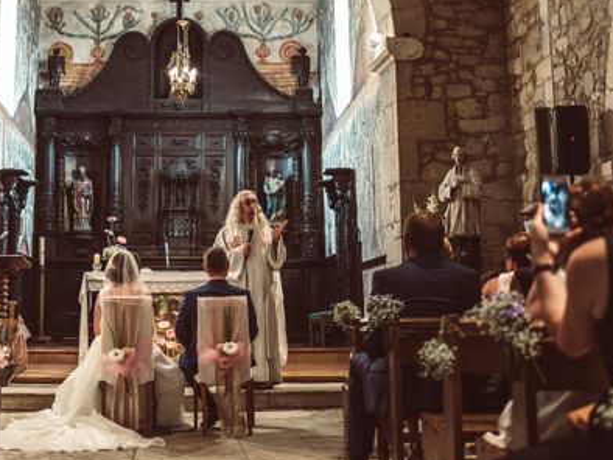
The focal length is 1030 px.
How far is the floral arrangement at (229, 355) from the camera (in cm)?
740.8
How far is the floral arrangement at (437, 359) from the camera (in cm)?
392.0
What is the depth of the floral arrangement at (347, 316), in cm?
562.9
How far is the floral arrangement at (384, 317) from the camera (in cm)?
488.3
